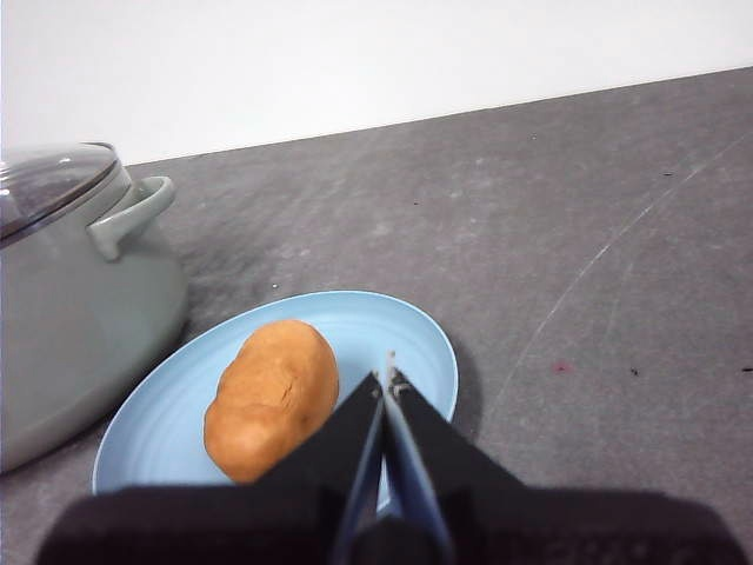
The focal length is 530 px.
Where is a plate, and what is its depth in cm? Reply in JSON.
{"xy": [153, 441], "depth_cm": 30.9}
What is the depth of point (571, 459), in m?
0.249
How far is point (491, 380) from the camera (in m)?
0.303
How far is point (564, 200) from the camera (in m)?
0.462
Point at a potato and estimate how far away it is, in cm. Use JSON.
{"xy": [278, 389], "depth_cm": 25.2}
